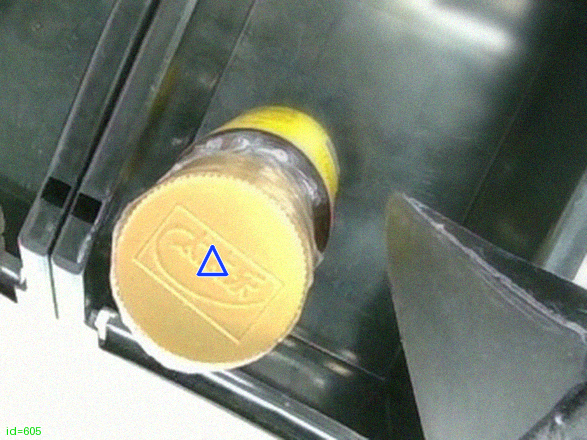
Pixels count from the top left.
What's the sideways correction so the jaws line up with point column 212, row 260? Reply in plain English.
Just about 0.4 centimetres right.
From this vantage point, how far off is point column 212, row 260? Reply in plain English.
Around 9.8 centimetres.
